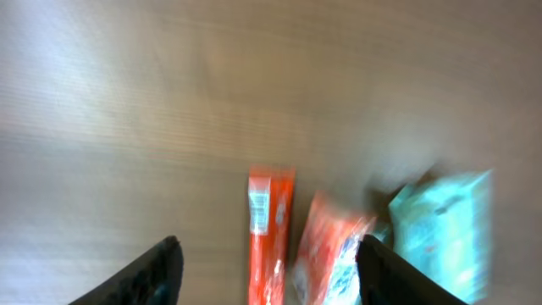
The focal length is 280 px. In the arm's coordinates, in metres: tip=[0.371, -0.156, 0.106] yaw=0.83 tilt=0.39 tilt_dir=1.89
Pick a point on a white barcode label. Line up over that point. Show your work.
White barcode label: pixel (258, 197)
Where the gripper would land: (240, 179)
Offset right in the picture ≈ 0.013 m
Offset up in the picture ≈ -0.013 m
Picture right, in the arm's axes = (cos(yaw), sin(yaw)) = (cos(0.83), sin(0.83)) = (0.675, 0.738)
Picture up, in the arm's axes = (-sin(yaw), cos(yaw)) = (-0.738, 0.675)
Move = offset right × picture right + offset up × picture up = 0.013 × (0.675, 0.738) + (-0.013) × (-0.738, 0.675) = (0.018, 0.001) m
Target = tip + move = (0.371, -0.156) + (0.018, 0.001) = (0.389, -0.155) m
Distance to move = √(0.018² + 0.001²) = 0.018 m
Lined up before the move (within 0.02 m)? 0.018 < 0.02, so yes
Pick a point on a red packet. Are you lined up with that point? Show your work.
Red packet: pixel (269, 181)
Where the gripper would land: (240, 179)
Offset right in the picture ≈ 0.022 m
Offset up in the picture ≈ -0.002 m
Picture right, in the arm's axes = (cos(yaw), sin(yaw)) = (cos(0.83), sin(0.83)) = (0.675, 0.738)
Picture up, in the arm's axes = (-sin(yaw), cos(yaw)) = (-0.738, 0.675)
Move = offset right × picture right + offset up × picture up = 0.022 × (0.675, 0.738) + (-0.002) × (-0.738, 0.675) = (0.016, 0.015) m
Target = tip + move = (0.371, -0.156) + (0.016, 0.015) = (0.387, -0.141) m
Distance to move = √(0.016² + 0.015²) = 0.022 m
Lined up (within 0.02 m)? 0.022 ≥ 0.02, so no
